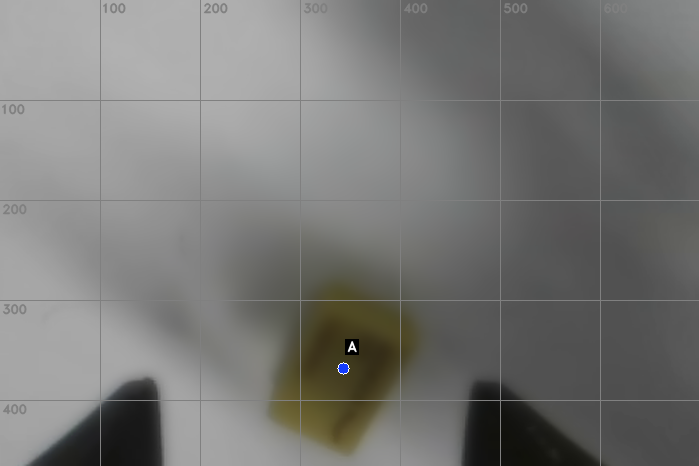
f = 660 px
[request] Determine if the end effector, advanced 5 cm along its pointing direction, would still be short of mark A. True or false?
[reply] False
